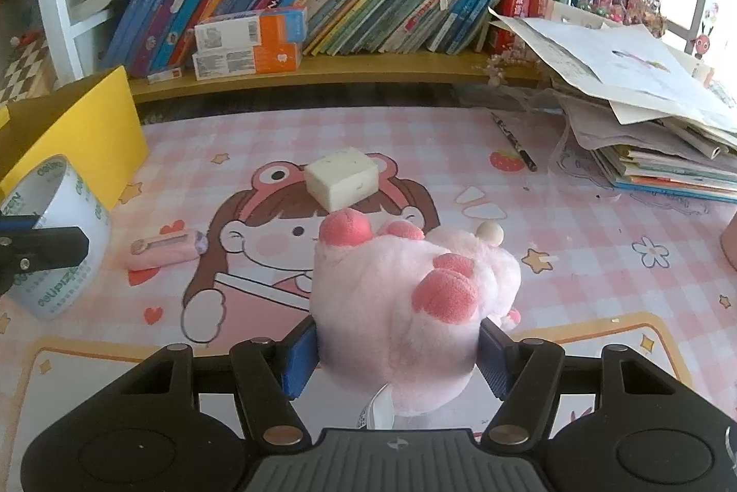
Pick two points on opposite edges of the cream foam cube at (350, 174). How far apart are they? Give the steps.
True size ≈ 6.2 cm
Endpoints: (310, 193), (376, 163)
Size in pixels = √((376 - 310)² + (193 - 163)²) = 72 px
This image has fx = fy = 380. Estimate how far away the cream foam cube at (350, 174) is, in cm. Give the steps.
Depth = focal length · true size / size in pixels = 380 · 6.2 / 72 = 32.7 cm
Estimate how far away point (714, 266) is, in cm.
28.3
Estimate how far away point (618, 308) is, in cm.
25.2
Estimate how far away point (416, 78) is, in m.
0.462
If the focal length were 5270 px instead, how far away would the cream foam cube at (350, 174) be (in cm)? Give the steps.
Depth = focal length · true size / size in pixels = 5270 · 6.2 / 72 = 453.8 cm
